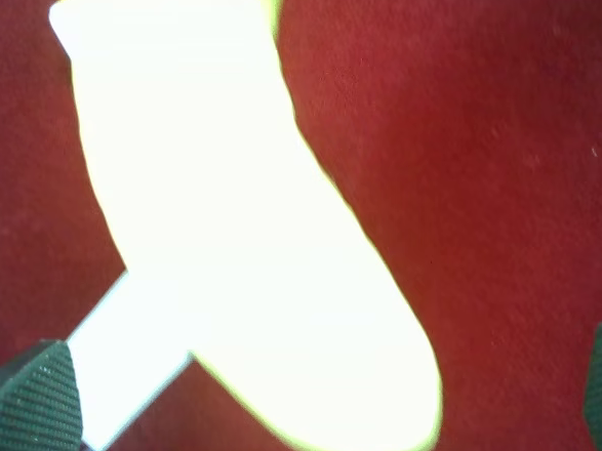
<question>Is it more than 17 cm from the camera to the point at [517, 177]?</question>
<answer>yes</answer>
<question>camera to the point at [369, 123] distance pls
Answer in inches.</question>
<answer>14.5 in</answer>
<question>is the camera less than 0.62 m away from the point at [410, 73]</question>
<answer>yes</answer>
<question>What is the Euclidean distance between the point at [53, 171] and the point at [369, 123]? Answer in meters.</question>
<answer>0.204 m</answer>
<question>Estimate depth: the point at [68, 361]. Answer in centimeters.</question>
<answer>11.8 cm</answer>
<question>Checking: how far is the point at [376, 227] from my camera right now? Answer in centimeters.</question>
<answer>36.8 cm</answer>
